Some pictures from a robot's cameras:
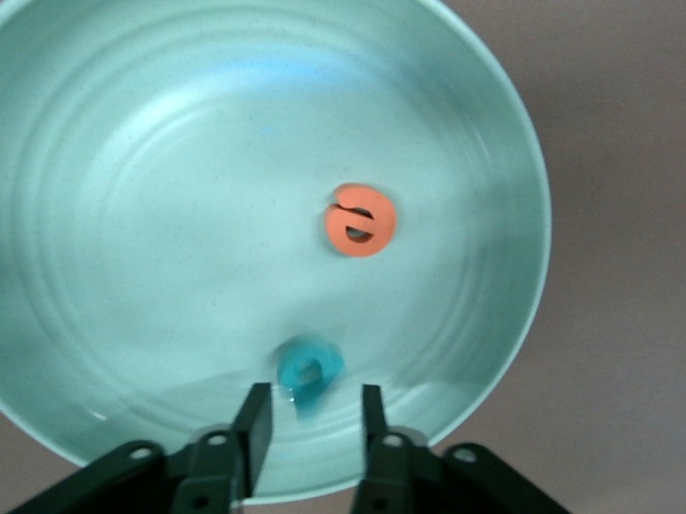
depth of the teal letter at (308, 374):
17cm
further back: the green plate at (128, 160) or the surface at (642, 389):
the surface at (642, 389)
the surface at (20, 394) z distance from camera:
14cm
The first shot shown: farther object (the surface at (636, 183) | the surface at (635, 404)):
the surface at (635, 404)
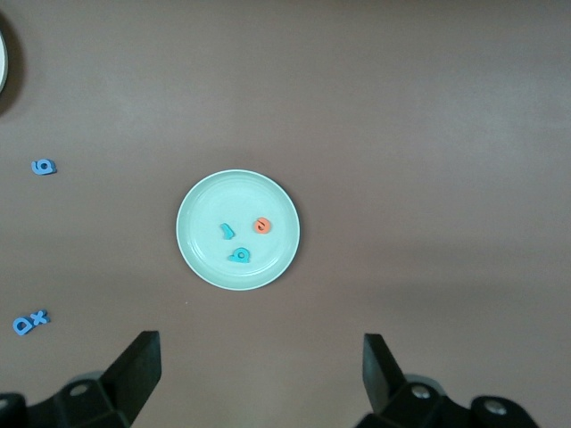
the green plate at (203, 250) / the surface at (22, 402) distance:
47cm
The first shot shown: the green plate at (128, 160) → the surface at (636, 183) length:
19cm
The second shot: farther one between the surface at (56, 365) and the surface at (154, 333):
the surface at (56, 365)
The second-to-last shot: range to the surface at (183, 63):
13cm
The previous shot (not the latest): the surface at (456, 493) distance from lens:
10cm
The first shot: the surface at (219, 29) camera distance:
12cm
